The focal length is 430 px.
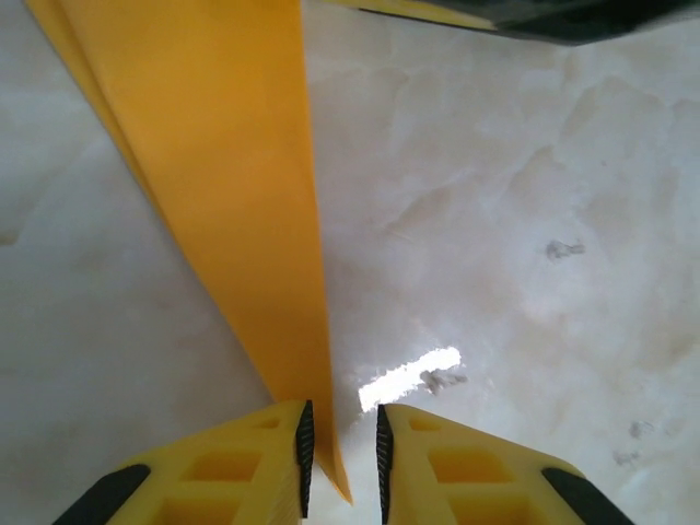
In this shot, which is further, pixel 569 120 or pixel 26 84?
pixel 569 120

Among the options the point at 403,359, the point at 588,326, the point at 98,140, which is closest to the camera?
the point at 98,140

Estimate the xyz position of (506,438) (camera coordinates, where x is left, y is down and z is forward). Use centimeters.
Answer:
(-4.9, 5.1, 12.7)

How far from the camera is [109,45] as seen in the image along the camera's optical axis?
0.284 feet

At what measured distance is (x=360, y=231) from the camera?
10.7 cm

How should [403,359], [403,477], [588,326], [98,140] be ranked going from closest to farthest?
[403,477], [98,140], [403,359], [588,326]

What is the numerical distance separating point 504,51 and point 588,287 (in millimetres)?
75

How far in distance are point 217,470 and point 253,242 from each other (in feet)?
0.157

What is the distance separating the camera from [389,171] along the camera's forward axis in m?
0.109

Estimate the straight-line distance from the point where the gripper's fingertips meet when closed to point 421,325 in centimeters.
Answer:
3.5

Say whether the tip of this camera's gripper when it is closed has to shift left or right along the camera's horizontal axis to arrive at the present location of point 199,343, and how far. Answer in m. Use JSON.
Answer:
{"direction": "left", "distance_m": 0.033}

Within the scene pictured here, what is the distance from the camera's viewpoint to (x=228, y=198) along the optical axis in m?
0.096

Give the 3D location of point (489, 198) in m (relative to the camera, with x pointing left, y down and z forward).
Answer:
(-0.041, -0.019, 0.119)

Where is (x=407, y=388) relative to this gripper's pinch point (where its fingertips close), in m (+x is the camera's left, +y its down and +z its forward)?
(-0.016, -0.002, 0.021)

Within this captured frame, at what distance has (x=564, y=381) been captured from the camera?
13.2 centimetres

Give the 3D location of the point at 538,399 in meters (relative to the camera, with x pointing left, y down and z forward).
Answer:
(-0.059, 0.040, 0.130)

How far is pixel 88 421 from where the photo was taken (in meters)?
0.091

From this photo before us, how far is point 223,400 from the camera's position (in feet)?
0.326

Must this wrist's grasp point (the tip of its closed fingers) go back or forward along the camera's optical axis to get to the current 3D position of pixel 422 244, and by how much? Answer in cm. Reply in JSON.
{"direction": "forward", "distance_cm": 1.9}

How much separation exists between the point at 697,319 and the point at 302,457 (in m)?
0.150

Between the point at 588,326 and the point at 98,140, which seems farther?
the point at 588,326

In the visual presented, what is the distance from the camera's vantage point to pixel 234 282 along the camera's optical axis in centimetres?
9.8

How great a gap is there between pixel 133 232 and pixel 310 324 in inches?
1.74

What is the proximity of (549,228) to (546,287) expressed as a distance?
0.018m

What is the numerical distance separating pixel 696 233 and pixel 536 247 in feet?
0.228

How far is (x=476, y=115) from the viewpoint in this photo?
0.380 ft

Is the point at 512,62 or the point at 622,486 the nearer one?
the point at 512,62
